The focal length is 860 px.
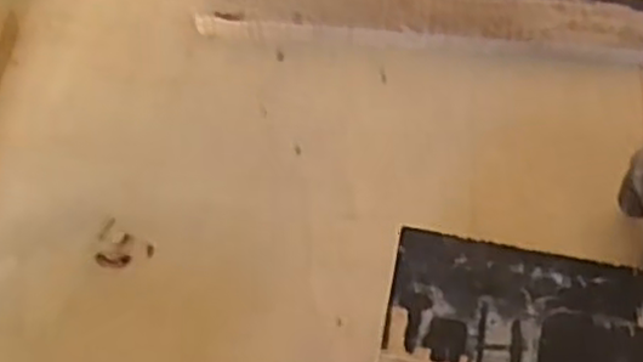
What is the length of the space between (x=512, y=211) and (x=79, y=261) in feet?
0.767

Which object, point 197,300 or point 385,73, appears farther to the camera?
point 385,73

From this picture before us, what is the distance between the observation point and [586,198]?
471 millimetres

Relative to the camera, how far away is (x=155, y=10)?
552 mm

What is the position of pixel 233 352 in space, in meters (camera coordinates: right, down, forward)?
(-0.043, 0.085, 0.430)

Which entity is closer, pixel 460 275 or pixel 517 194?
pixel 460 275

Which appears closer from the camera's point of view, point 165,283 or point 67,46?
point 165,283

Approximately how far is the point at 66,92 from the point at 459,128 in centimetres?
23.0

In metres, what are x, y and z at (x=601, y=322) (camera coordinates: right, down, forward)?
(0.116, 0.059, 0.348)

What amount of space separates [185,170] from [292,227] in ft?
0.228

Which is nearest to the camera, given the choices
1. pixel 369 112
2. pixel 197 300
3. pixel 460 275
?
pixel 460 275

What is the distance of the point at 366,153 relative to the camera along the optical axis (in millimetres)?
495

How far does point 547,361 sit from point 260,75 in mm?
265

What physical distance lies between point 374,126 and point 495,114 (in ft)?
0.238

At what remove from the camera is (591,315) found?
0.350 metres

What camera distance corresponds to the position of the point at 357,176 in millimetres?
488

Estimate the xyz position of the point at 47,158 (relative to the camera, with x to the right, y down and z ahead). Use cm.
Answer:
(-15.0, -1.2, 48.7)

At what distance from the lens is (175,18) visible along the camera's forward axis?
0.550m

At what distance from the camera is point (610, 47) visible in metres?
0.524

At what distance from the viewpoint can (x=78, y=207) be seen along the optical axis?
0.474 meters

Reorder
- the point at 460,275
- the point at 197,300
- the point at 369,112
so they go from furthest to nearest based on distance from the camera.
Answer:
the point at 369,112 → the point at 197,300 → the point at 460,275

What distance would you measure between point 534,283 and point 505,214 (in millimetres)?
117

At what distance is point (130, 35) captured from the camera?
0.540 meters
